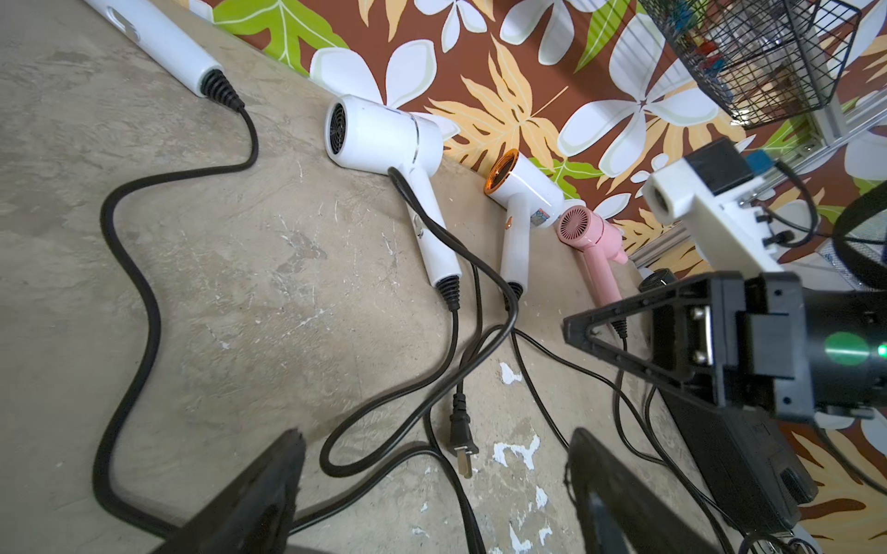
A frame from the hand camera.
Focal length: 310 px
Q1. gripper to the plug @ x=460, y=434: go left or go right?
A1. right

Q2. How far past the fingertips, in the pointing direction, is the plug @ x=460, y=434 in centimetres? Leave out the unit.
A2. 8.6

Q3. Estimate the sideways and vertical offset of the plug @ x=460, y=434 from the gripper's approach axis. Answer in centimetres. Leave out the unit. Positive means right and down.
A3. (1.5, 10.8)

